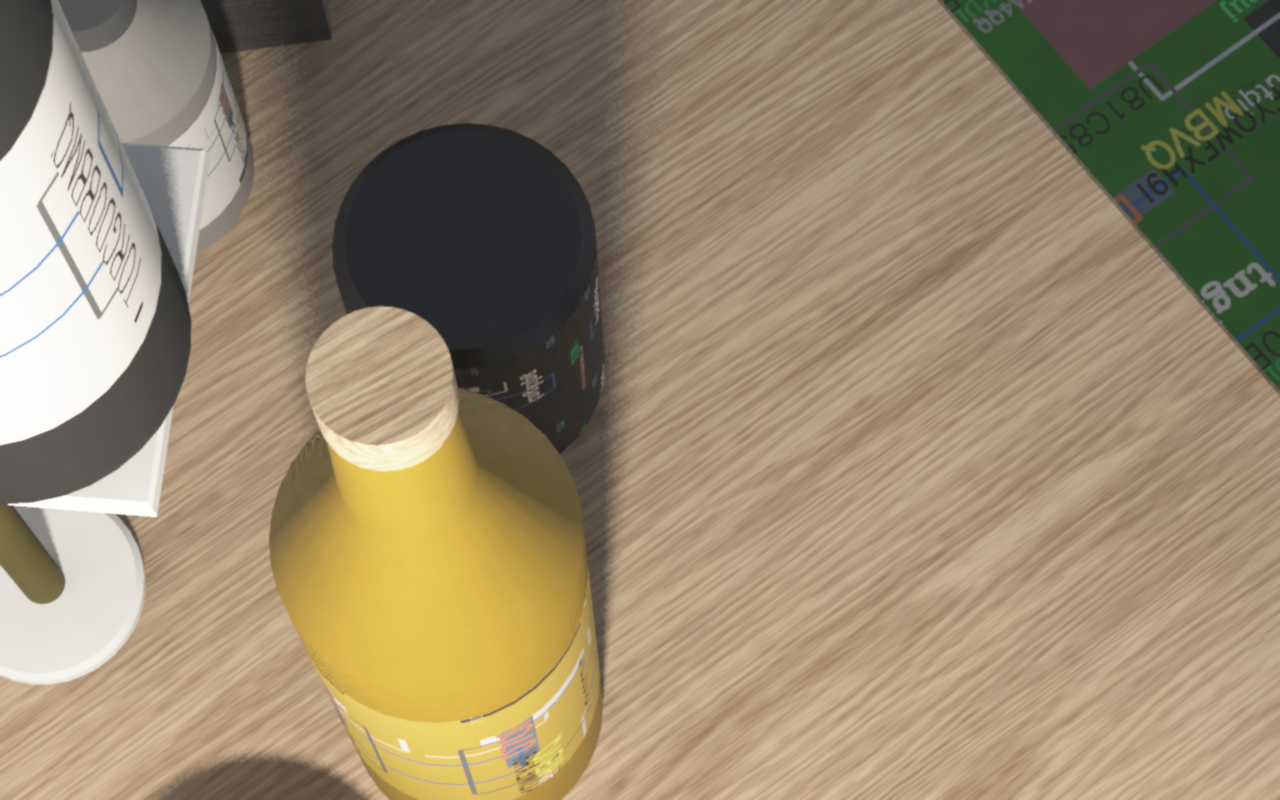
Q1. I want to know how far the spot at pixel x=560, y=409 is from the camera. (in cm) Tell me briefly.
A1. Roughly 85.4 centimeters from the viewpoint.

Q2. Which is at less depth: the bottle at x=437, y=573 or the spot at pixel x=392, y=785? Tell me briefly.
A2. The bottle at x=437, y=573, it seems.

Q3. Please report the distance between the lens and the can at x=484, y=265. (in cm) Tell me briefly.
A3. Roughly 79.7 centimeters.

